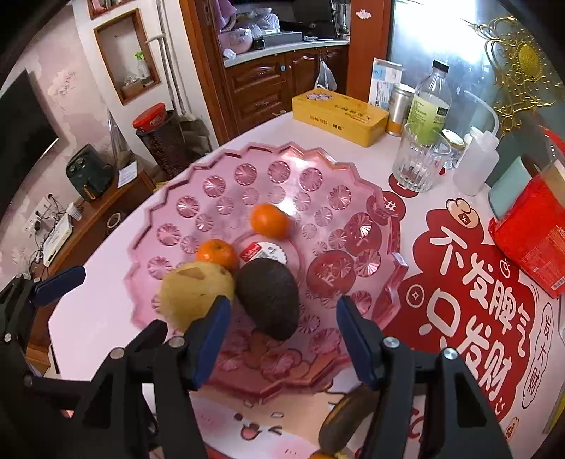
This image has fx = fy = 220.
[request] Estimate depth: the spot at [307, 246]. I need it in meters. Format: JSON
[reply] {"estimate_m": 0.251}
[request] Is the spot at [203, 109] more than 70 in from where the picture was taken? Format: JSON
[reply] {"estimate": false}
